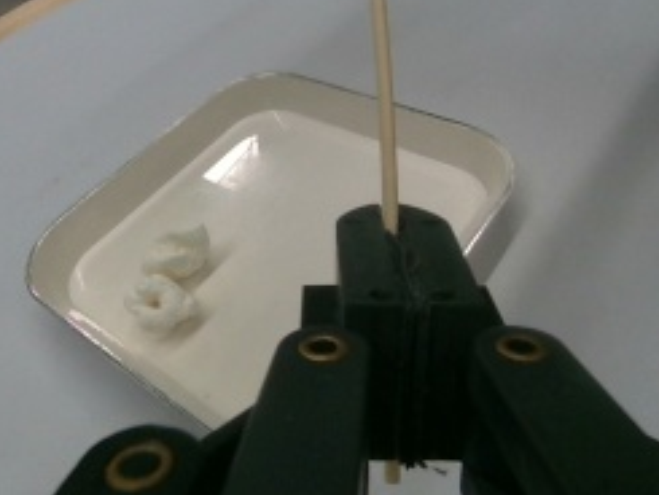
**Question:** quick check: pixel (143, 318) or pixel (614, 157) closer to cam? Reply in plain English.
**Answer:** Pixel (143, 318), I think.

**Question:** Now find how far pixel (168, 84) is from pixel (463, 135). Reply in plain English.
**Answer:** They're about 17.9 cm apart.

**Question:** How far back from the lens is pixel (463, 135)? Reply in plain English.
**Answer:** Somewhere near 23.2 cm.

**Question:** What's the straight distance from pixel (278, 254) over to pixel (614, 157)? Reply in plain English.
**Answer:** Close to 14.0 cm.

